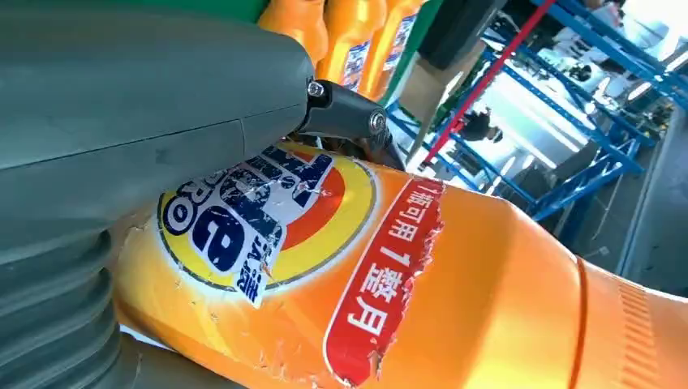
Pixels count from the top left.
(1) Would pixel (281, 26) be more than 16 cm from the camera in this shot? (Y/N)
Solution: Y
